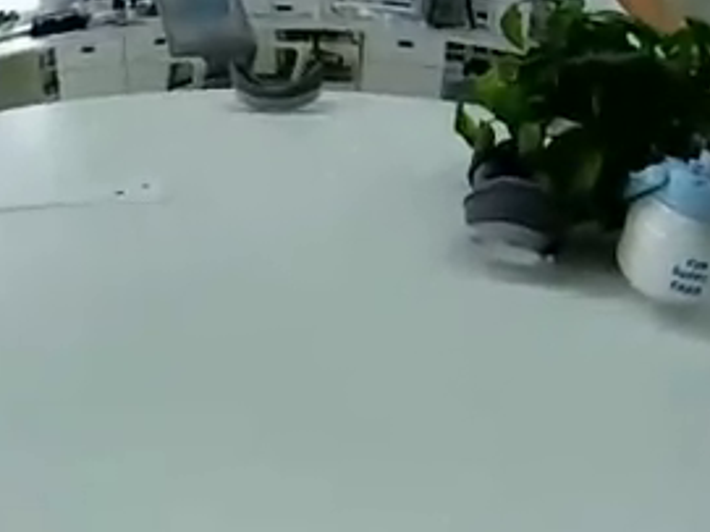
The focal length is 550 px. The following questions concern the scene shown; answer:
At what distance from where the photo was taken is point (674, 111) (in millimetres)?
483

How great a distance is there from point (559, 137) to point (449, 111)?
0.58 m

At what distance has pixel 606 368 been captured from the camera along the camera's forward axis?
0.41m

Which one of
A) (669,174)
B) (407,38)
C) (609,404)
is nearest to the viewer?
(609,404)

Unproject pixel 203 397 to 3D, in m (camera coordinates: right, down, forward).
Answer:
(-0.098, 0.083, 0.341)

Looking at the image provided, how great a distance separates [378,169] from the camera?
730 mm

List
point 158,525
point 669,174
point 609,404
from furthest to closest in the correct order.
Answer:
point 669,174
point 609,404
point 158,525

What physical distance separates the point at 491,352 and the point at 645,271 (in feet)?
0.70

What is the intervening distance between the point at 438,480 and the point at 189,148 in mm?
625

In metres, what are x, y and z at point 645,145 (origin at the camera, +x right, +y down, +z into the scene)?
(0.288, -0.136, 0.494)

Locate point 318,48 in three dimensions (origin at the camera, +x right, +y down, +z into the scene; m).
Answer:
(-0.143, -1.046, 2.494)

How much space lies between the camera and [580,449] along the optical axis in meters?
0.33

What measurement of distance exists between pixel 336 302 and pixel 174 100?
775 mm

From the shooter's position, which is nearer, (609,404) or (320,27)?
(609,404)

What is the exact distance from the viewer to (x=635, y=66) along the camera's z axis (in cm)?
46.5

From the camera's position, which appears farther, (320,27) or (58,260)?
(320,27)

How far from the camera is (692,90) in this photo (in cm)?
47.1

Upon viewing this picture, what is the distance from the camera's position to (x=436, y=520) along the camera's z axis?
0.903 ft

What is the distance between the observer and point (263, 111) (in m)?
0.96

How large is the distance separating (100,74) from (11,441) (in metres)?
2.57

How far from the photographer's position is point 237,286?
0.46 m

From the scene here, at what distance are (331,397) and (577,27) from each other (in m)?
0.46
